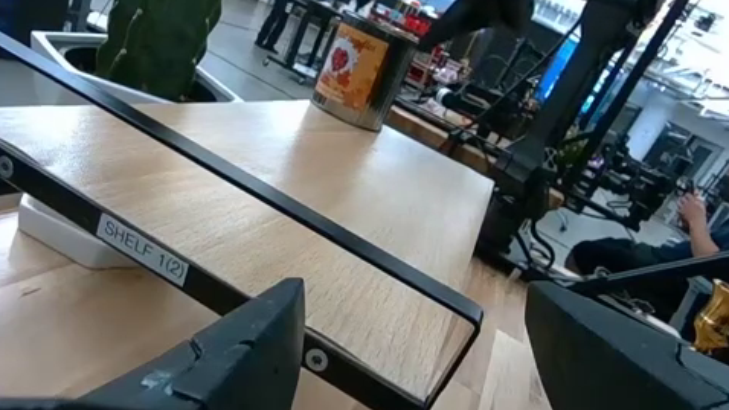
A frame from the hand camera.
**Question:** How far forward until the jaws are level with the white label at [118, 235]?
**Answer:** Along the gripper's pointing direction, the white label at [118, 235] lies ahead of the fingertips by 60mm.

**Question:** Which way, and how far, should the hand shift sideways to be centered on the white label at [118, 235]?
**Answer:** The left/right displacement of the white label at [118, 235] relative to the tool tip is 98mm left.

